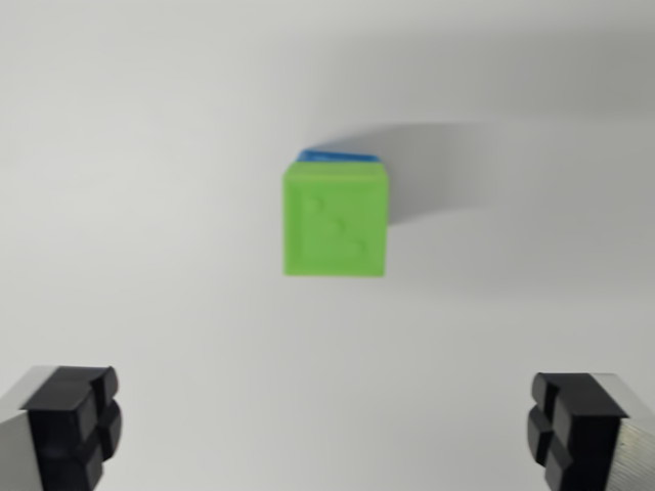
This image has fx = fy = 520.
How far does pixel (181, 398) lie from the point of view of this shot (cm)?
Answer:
About 41.5 centimetres.
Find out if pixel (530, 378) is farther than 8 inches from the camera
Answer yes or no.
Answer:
Yes.
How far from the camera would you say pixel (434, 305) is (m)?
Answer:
About 0.389 metres.
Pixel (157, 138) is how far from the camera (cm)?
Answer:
About 35.6 centimetres.
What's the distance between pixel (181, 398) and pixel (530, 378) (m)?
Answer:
About 0.275 metres.
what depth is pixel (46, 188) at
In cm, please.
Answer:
About 36.8 centimetres.
